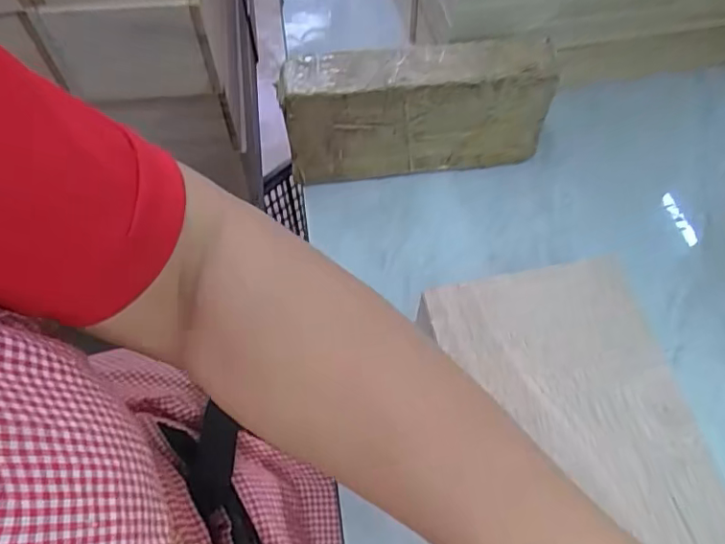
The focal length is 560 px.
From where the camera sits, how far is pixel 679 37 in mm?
503

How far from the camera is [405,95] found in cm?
40.8

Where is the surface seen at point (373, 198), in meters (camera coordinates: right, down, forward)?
(0.009, -0.062, 0.471)

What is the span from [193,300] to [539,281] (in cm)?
20.8

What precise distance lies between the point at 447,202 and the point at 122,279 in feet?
1.073

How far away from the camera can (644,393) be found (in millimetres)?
308

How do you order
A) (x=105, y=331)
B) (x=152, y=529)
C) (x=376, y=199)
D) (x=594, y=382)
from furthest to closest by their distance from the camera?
(x=376, y=199)
(x=594, y=382)
(x=105, y=331)
(x=152, y=529)

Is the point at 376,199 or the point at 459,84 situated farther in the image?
the point at 376,199

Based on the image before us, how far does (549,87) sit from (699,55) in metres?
0.225

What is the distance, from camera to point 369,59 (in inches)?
16.14

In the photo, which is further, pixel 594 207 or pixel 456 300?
pixel 594 207

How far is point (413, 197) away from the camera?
0.475 m

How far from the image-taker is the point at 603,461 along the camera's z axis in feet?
0.941

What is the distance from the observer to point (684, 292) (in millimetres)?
444

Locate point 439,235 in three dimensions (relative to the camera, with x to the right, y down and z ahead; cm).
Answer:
(6.5, -3.1, 46.7)

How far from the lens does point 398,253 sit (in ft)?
1.524

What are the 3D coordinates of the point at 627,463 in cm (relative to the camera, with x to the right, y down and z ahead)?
(13.7, 9.9, 28.7)

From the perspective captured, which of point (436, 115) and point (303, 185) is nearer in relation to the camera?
point (436, 115)

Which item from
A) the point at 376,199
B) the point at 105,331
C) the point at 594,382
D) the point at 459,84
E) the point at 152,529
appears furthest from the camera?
the point at 376,199

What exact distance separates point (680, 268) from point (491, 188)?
0.547 ft

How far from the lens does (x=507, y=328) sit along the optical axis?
0.323m

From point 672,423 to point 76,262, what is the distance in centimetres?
30.0
